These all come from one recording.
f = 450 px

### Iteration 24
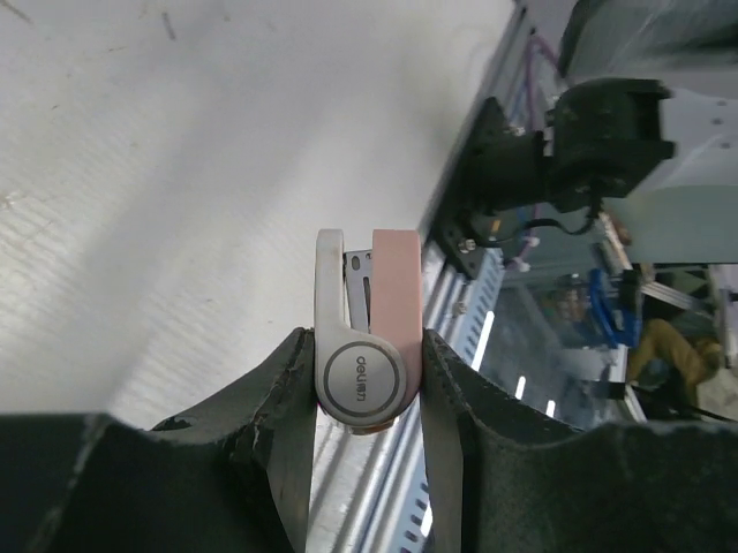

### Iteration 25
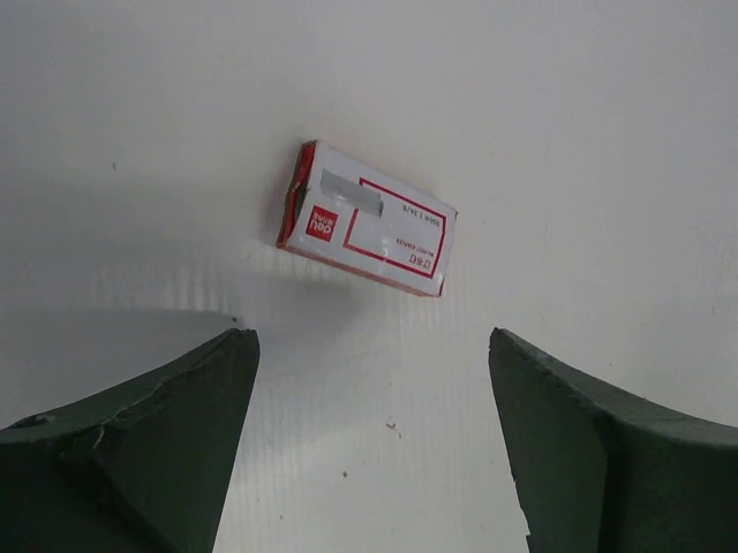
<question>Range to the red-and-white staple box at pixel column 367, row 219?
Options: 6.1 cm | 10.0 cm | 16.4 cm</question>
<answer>16.4 cm</answer>
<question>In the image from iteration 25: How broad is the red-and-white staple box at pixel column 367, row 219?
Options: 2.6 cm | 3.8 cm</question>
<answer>3.8 cm</answer>
